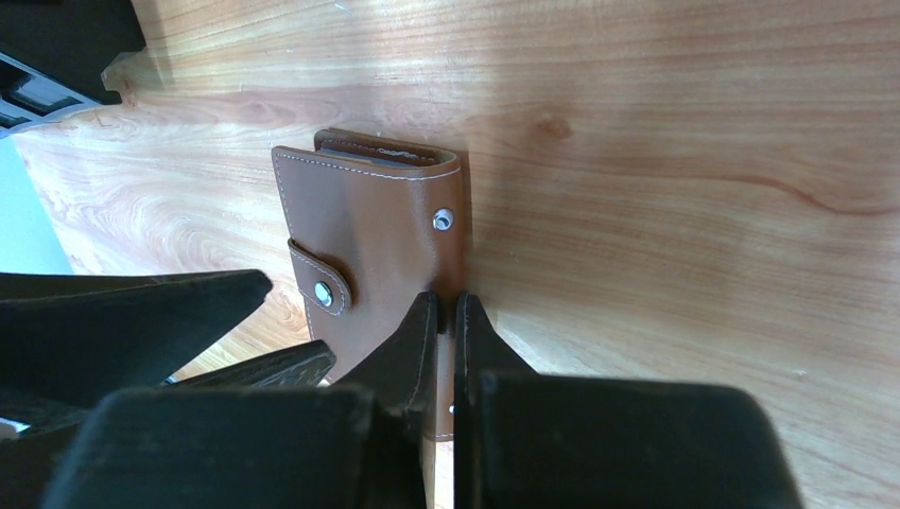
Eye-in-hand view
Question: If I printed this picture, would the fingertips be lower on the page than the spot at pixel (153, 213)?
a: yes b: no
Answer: a: yes

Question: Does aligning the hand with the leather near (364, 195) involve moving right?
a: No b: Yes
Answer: a: No

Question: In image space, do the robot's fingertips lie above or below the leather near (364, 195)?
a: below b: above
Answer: a: below

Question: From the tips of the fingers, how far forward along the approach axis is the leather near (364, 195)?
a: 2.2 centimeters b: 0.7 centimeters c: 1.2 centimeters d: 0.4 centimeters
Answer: a: 2.2 centimeters

